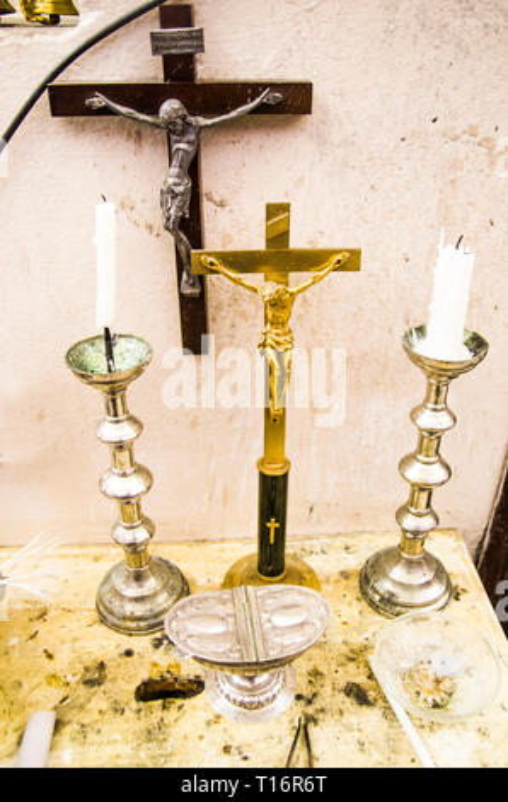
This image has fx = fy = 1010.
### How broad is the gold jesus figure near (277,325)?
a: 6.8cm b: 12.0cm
b

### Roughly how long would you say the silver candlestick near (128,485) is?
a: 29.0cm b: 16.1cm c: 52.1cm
a

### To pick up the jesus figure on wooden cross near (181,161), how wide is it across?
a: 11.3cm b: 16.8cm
b

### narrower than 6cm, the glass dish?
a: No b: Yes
a

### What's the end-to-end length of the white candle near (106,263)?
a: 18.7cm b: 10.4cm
b

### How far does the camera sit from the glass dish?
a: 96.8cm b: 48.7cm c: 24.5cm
a

